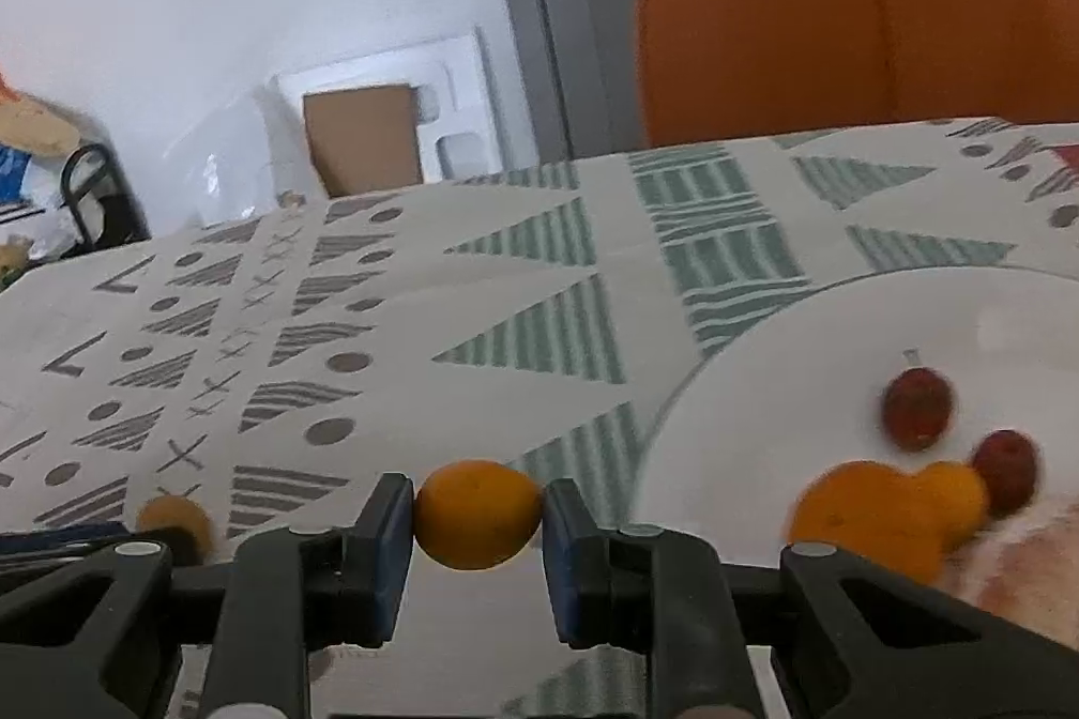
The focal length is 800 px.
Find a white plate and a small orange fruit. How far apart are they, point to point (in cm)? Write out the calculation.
White plate: at (1063, 362), depth ≈ 21.0 cm
Small orange fruit: at (474, 511), depth ≈ 12.6 cm
Offset across the image ≈ 19.0 cm
Depth offset = 21.0 - 12.6 = 8.4 cm
Total distance = √(offset across the image² + depth offset²) = √(19.0² + 8.4²) = 20.8 cm
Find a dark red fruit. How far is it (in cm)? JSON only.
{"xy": [921, 400], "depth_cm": 21.6}
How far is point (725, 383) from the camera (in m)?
0.228
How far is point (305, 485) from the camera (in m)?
0.276
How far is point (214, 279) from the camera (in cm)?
43.5
